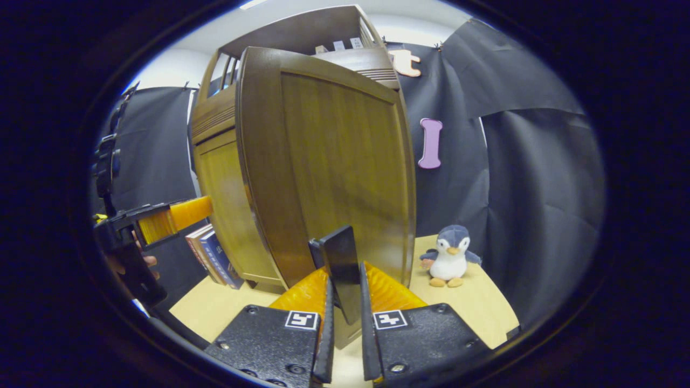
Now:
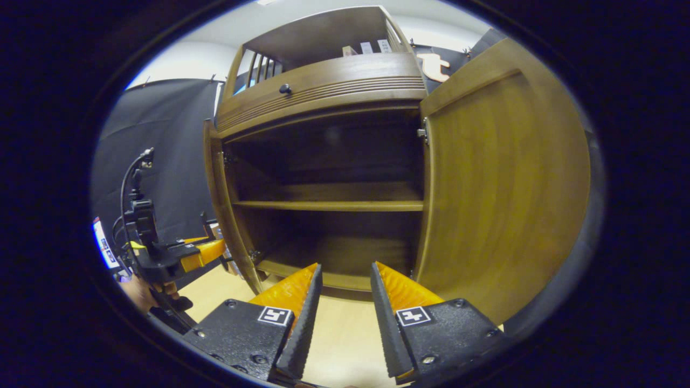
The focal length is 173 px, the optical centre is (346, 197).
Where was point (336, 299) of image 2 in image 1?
hidden
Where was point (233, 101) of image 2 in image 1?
[207, 104]
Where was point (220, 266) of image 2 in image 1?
[208, 277]
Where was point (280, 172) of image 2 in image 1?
hidden
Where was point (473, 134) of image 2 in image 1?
moved
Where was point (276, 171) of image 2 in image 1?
hidden
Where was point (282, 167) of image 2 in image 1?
hidden
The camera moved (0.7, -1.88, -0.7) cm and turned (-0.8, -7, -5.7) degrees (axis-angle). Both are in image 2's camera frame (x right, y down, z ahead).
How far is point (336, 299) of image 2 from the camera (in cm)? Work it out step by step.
Same point in image 1: hidden, so can't triangulate
Depth ~ 49.1 cm
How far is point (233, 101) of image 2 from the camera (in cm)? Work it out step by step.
Same point in image 1: (207, 104)
Lens distortion: too large to triangulate
Depth ~ 34.1 cm
